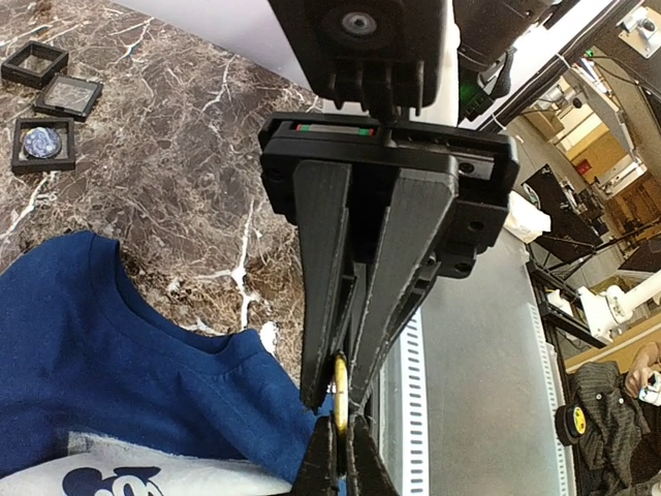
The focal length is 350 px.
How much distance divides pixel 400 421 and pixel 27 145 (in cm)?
47.8

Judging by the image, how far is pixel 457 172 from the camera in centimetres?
11.1

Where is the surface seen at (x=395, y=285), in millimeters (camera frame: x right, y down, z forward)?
(21, 11, 102)

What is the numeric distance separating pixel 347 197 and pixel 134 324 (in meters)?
0.202

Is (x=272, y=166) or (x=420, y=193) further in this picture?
(x=272, y=166)

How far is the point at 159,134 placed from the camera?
0.369m

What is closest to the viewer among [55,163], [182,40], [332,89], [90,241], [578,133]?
[332,89]

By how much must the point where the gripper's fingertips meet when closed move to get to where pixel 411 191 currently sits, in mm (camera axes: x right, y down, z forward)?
(25, -71, 16)

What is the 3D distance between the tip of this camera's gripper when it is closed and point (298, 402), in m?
0.113

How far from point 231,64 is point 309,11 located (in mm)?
544

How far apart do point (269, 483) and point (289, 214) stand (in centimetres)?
14.0

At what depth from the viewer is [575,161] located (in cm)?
412.5

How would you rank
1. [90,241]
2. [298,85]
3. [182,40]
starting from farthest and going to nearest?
[298,85]
[182,40]
[90,241]

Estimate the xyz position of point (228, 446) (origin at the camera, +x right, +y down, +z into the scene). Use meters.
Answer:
(-0.059, 0.124, 0.191)

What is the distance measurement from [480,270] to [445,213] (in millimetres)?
548

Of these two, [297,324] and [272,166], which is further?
[297,324]

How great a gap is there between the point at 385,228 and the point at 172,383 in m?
0.181

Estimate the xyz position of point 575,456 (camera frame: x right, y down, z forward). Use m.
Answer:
(0.494, 0.410, 0.487)

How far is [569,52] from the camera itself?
51.1cm

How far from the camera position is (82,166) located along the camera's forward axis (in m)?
0.294

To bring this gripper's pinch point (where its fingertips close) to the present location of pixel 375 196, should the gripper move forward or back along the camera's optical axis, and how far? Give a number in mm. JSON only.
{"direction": "forward", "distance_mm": 36}

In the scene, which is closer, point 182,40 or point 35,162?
point 35,162

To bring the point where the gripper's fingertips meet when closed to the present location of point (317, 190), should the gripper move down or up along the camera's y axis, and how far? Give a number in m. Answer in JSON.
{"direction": "up", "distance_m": 0.072}

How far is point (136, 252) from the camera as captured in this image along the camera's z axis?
0.288m

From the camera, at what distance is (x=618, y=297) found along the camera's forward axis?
0.720 metres

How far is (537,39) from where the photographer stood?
1.690 feet

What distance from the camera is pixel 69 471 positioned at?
135 mm
